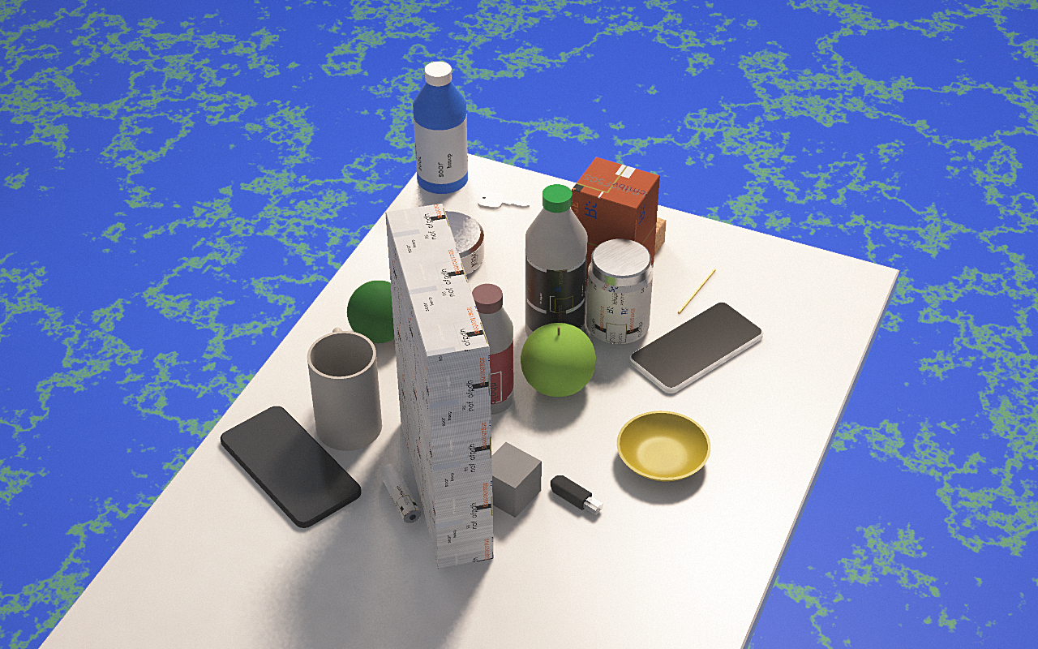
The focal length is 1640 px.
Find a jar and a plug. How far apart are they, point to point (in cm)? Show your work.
Jar: at (619, 291), depth ~ 168.8 cm
Plug: at (575, 494), depth ~ 157.3 cm
Offset across the image ~ 20.3 cm
Depth offset = 168.8 - 157.3 = 11.5 cm
Straight-line distance = sqrt(offset across the image**2 + depth offset**2) = sqrt(20.3**2 + 11.5**2) = 23.3 cm
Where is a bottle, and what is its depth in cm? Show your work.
Location: (440, 132)
Edge pixels: (437, 61), (443, 193)
Size in the image = sqrt((443 - 437)**2 + (193 - 61)**2) = 132 px
Physical size ~ 16.1 cm
Depth = focal length * physical size / size in the image = 1640 * 16.1 / 132 = 200.0 cm
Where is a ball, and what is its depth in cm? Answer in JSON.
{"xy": [372, 311], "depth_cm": 170.1}
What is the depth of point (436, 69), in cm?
185.0
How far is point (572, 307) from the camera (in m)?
1.707
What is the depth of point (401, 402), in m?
1.616
